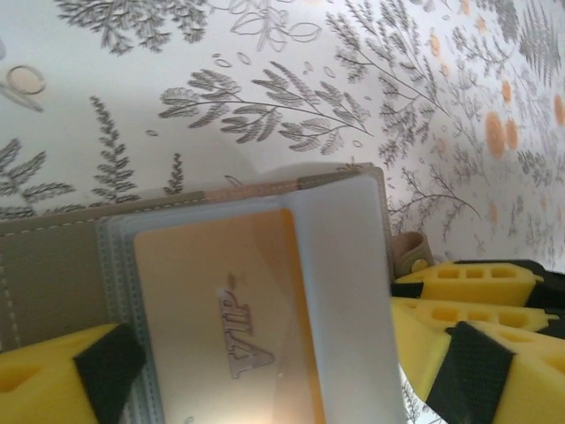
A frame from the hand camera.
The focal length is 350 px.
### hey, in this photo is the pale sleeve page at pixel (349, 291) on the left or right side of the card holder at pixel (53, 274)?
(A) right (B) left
(A) right

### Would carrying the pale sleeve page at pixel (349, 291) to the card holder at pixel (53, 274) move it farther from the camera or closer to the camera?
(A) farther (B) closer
(B) closer

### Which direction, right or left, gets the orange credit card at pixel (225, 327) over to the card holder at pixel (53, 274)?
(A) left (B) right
(A) left

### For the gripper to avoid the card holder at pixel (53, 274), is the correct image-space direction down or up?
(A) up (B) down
(B) down

